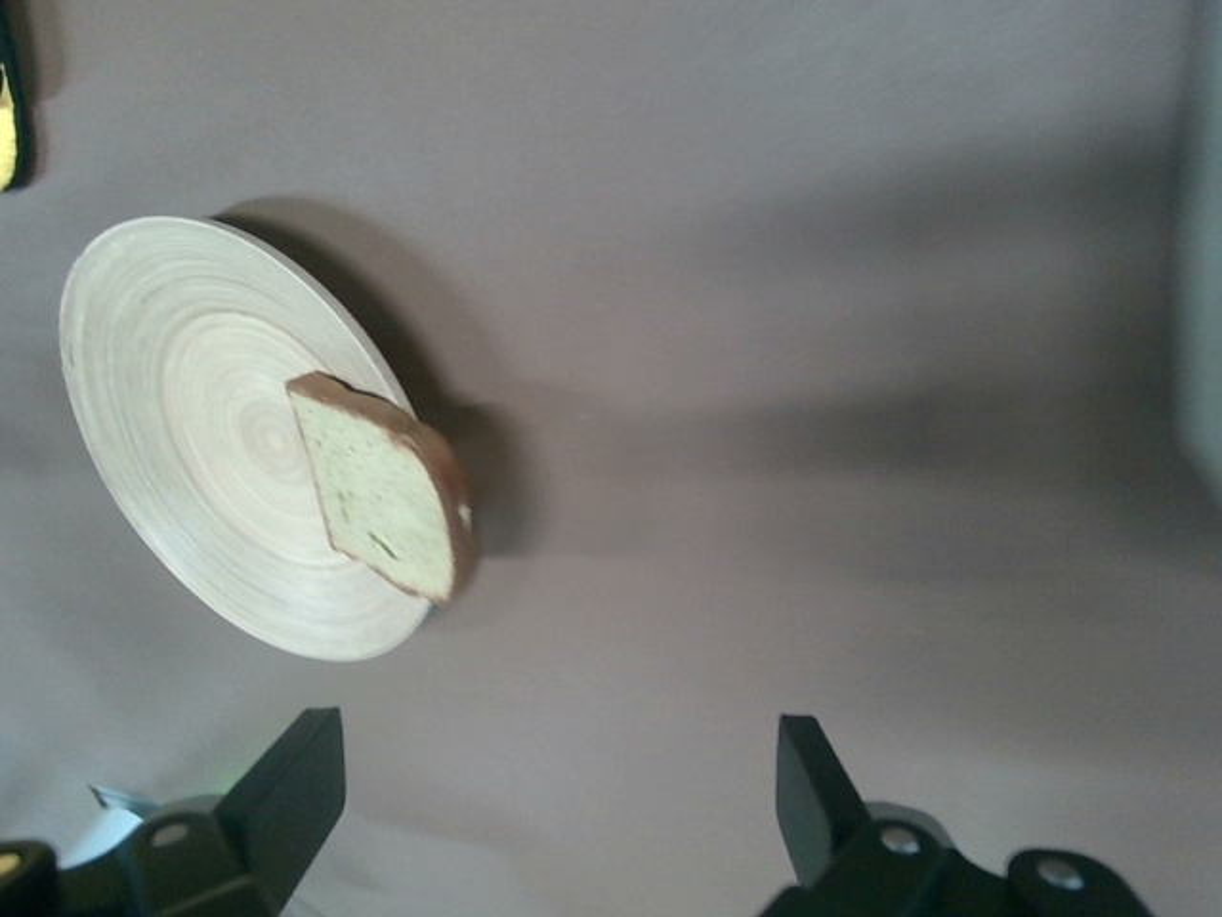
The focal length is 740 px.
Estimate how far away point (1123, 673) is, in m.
0.339
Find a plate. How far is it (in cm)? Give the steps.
Location: (188, 319)
Edge pixels: (103, 235), (404, 637)
Size in pixels = √((404 - 103)² + (637 - 235)²) = 502 px
Actual size ≈ 29.5 cm
Distance from the camera = focal length × actual size / size in pixels = 740 × 29.5 / 502 = 43.5 cm
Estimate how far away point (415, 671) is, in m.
0.554
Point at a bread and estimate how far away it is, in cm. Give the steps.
Location: (388, 476)
Edge pixels: (363, 394), (421, 594)
Size in pixels = √((421 - 363)² + (594 - 394)²) = 208 px
Actual size ≈ 11.4 cm
Distance from the camera = focal length × actual size / size in pixels = 740 × 11.4 / 208 = 40.6 cm
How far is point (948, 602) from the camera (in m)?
0.358
